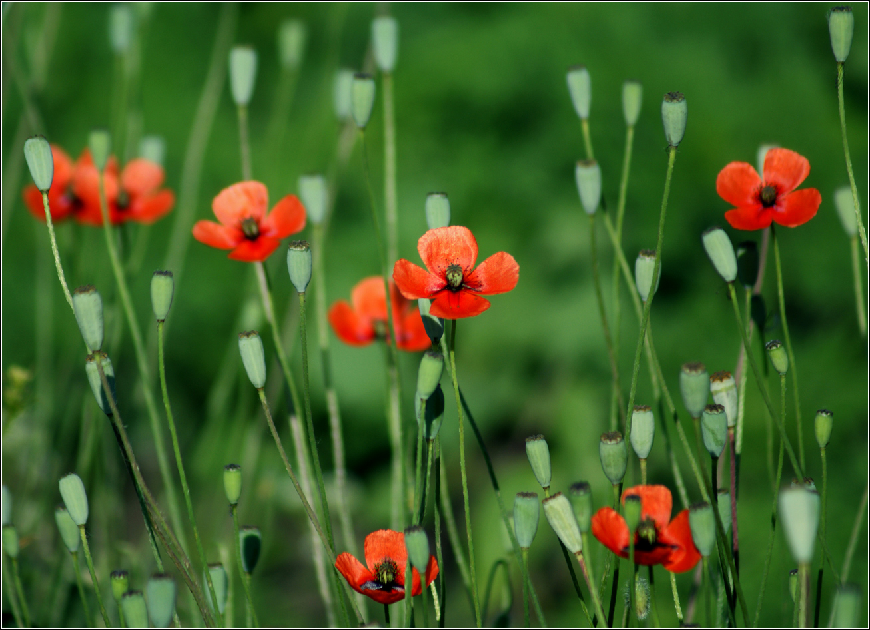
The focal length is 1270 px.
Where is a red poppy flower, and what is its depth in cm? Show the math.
Location: (455, 273)
Edges: (393, 269), (519, 278)
Apparent span = √((519 - 393)² + (278 - 269)²) = 126 px
Physical span ≈ 3.9 cm
Depth = focal length · physical span / apparent span = 1270 · 3.9 / 126 = 39.3 cm
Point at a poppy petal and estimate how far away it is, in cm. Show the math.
Location: (448, 249)
Edges: (418, 252), (477, 247)
Apparent span = √((477 - 418)² + (252 - 247)²) = 59 px
Physical span ≈ 1.9 cm
Depth = focal length · physical span / apparent span = 1270 · 1.9 / 59 = 40.9 cm
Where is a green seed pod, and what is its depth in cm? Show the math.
Location: (88, 315)
Edges: (84, 286), (95, 351)
Apparent span = √((95 - 84)² + (351 - 286)²) = 66 px
Physical span ≈ 1.9 cm
Depth = focal length · physical span / apparent span = 1270 · 1.9 / 66 = 36.6 cm
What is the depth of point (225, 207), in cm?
44.5
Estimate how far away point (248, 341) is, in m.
0.365
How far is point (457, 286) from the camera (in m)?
0.402
